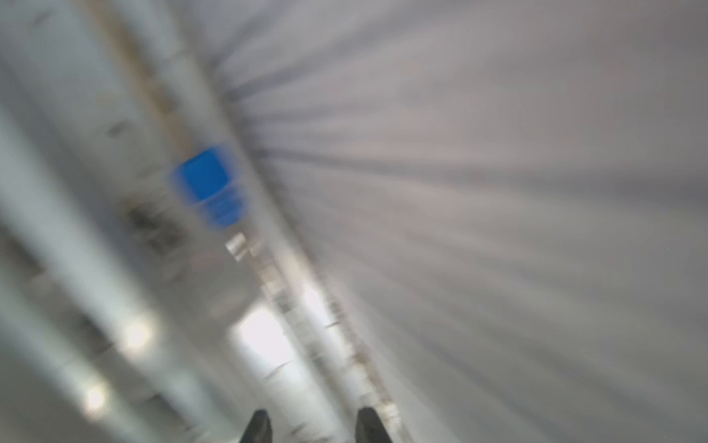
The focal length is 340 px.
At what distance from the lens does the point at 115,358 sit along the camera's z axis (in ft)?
0.249

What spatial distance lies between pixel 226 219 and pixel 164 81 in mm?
40

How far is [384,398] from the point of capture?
0.510ft

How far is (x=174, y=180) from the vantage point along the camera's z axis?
0.096 m

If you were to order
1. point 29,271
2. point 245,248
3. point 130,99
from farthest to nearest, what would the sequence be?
1. point 245,248
2. point 130,99
3. point 29,271

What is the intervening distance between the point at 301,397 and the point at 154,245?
0.080m

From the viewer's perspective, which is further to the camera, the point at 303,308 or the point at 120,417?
the point at 303,308

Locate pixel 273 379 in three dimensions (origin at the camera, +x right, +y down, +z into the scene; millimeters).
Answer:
(-31, 56, 127)

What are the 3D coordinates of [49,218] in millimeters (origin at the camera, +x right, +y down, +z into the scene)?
(-63, -1, 64)

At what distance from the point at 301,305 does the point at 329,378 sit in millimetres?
36

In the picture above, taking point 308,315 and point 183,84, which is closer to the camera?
point 183,84

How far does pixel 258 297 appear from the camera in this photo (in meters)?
0.117

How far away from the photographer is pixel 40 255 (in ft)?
0.208

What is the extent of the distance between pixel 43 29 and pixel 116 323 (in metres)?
0.068

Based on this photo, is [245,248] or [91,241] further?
[245,248]

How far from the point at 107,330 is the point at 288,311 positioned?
62 mm

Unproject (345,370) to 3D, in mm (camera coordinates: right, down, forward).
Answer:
(-4, 58, 143)

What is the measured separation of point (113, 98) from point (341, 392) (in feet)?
0.426

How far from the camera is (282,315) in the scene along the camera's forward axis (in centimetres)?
12.6

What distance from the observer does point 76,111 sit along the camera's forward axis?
3.17 inches

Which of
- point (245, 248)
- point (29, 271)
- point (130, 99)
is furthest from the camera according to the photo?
point (245, 248)

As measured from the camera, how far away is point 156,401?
0.270 ft

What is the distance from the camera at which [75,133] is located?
0.081 metres
